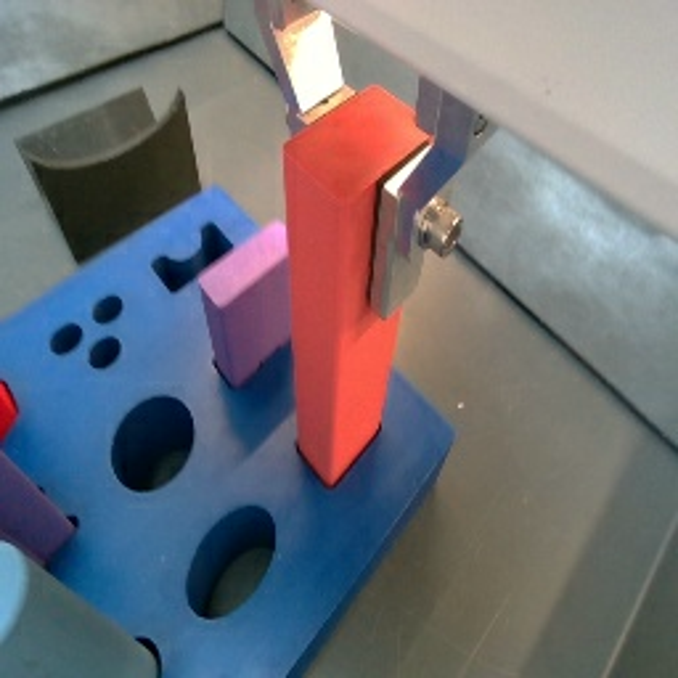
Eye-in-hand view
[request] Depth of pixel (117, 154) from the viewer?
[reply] 32.8 centimetres
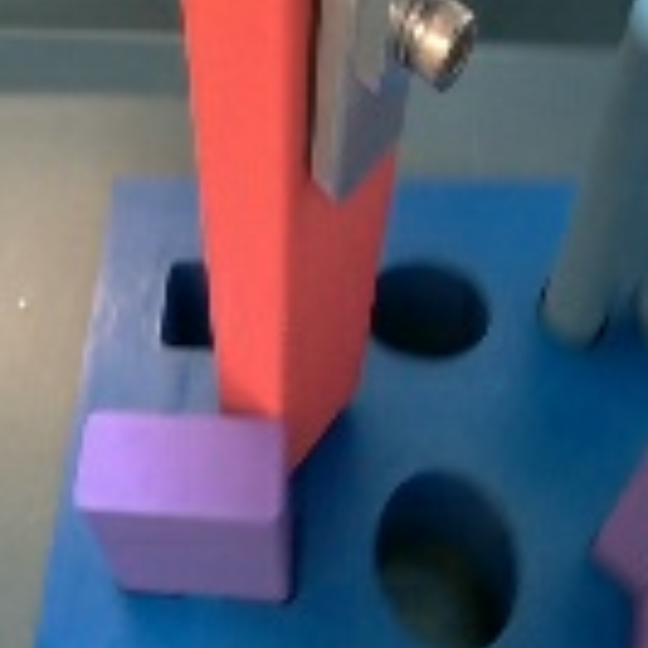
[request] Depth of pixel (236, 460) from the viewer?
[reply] 19.5 centimetres
